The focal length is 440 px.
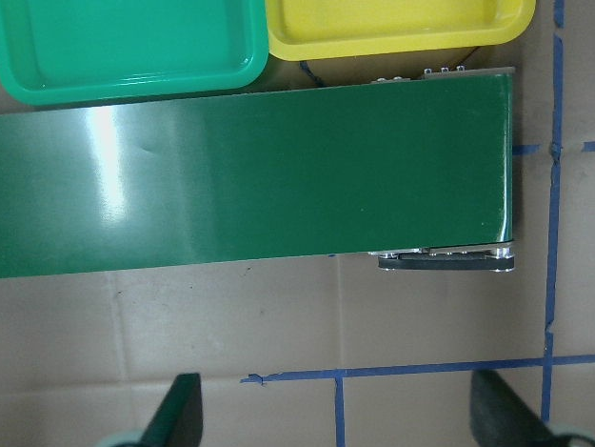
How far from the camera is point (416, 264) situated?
42.5cm

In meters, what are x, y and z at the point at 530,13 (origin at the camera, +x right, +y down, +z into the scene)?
(0.221, -0.198, 0.409)

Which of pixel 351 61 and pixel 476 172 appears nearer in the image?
pixel 476 172

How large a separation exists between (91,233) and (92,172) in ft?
0.18

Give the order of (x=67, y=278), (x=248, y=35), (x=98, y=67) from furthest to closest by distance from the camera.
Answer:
1. (x=67, y=278)
2. (x=98, y=67)
3. (x=248, y=35)

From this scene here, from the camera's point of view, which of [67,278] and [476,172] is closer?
[476,172]

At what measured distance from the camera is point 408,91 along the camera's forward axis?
1.249 feet

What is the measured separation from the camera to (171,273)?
1.607 ft

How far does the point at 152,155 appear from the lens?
1.293ft

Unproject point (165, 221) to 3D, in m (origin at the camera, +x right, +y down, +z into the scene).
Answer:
(-0.121, -0.002, 0.404)

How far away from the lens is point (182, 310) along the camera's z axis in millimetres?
498

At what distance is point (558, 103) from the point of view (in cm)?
44.9

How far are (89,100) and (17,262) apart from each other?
0.17 m

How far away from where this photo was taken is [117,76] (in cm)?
45.0

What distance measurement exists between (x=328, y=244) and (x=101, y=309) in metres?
0.28

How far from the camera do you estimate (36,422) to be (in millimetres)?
527

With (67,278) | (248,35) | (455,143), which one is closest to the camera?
(455,143)

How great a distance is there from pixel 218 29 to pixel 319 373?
388 millimetres

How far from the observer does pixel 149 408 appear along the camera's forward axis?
52.1 centimetres

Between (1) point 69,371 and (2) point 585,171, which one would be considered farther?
(1) point 69,371

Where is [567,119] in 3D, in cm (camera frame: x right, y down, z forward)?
(28.2, -10.8, 45.2)

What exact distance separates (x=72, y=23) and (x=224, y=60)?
0.16m

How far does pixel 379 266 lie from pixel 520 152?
0.19 m
